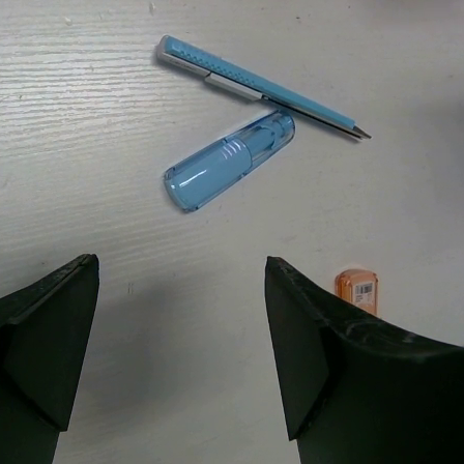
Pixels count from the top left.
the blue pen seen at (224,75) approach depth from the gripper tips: 12 cm
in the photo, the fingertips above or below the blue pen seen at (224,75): Below
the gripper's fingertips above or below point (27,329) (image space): Above
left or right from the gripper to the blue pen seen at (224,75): Right
